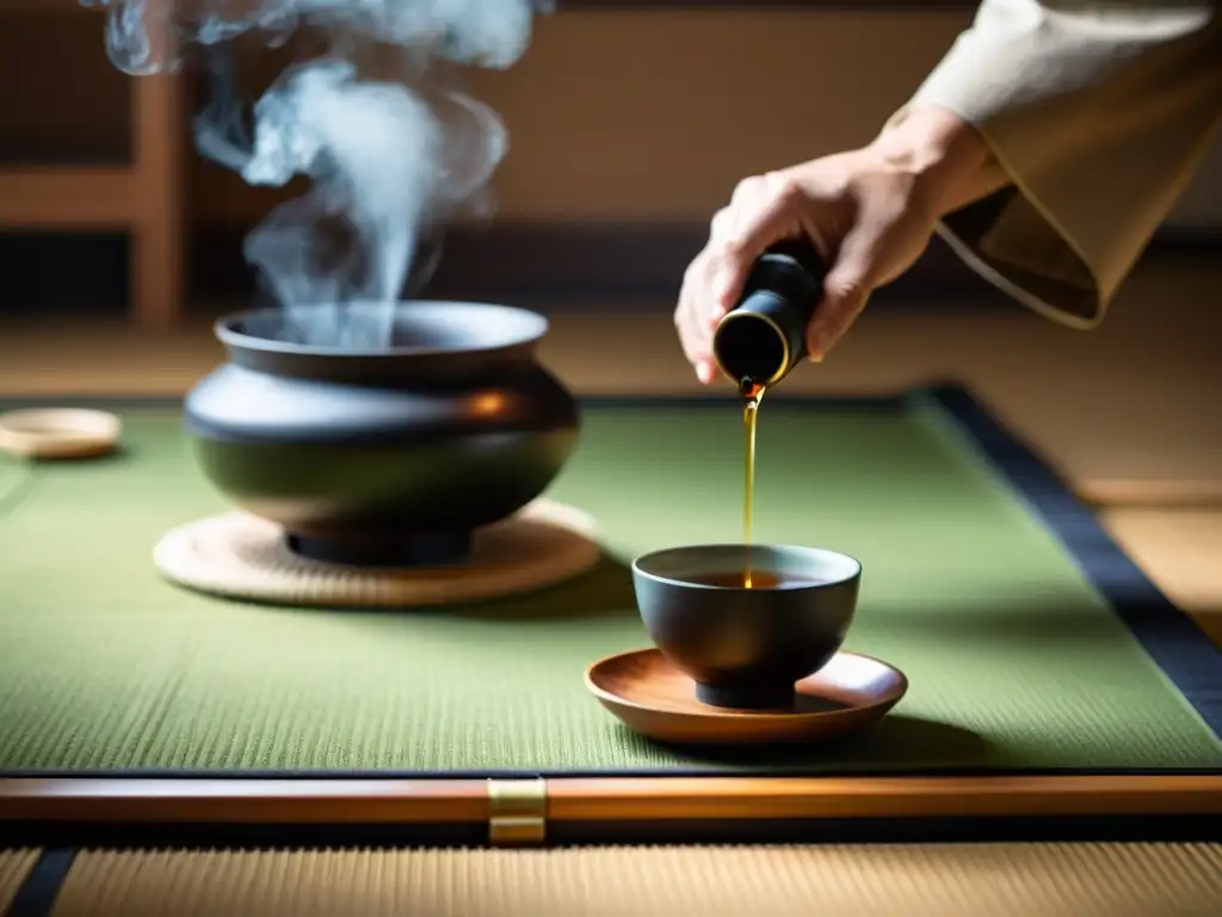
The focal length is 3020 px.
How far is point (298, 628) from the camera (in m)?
1.552
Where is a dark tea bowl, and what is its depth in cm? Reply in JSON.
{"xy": [745, 617], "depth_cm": 134.4}
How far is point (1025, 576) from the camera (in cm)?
168.3
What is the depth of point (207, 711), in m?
1.406
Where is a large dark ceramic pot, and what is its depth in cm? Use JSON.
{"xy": [384, 429], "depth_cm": 160.2}
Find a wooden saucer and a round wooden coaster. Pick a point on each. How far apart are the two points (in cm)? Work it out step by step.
Wooden saucer: at (705, 724), depth ≈ 134.6 cm
Round wooden coaster: at (321, 583), depth ≈ 160.8 cm
Difference across the image ≈ 20.3 cm
Depth difference = 160.8 − 134.6 = 26.2 cm
Total distance = √(difference across the image² + depth difference²) = √(20.3² + 26.2²) = 33.1 cm
